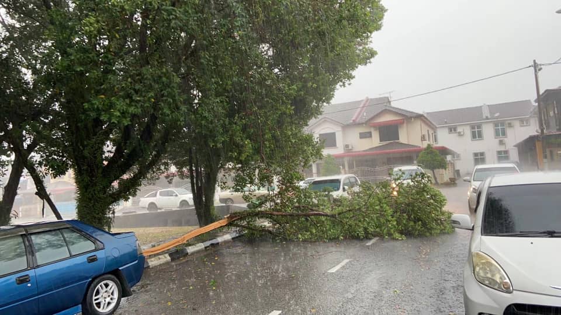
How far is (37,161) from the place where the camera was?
827 cm

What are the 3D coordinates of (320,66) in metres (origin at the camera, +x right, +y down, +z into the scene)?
(1.21, -2.77, 11.27)

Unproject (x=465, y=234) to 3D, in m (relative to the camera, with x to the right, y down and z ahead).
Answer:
(4.71, 1.97, 9.48)

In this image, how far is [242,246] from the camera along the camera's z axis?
10016 millimetres

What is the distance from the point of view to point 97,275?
194 inches

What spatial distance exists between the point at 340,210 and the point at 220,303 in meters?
5.39

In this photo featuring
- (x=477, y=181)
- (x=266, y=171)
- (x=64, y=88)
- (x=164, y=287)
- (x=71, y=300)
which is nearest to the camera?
(x=71, y=300)

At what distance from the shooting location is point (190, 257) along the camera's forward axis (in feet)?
29.3

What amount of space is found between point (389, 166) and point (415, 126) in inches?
208

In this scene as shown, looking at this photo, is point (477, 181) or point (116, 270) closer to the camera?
point (116, 270)

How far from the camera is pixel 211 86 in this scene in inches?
312

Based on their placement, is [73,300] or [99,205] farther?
[99,205]

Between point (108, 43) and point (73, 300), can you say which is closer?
point (73, 300)

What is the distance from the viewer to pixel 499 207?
4176 mm

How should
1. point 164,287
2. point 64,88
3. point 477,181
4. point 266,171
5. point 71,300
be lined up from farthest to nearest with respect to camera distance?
point 477,181 → point 266,171 → point 64,88 → point 164,287 → point 71,300

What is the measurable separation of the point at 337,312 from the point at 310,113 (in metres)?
9.10

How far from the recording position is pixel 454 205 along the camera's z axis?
15656mm

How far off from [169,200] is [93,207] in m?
19.5

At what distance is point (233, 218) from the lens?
1016cm

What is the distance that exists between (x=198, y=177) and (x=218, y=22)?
665 cm

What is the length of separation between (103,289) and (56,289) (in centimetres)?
68

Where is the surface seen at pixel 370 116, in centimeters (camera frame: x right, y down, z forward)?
(859, -386, 3538)

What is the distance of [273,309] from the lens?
16.2 feet
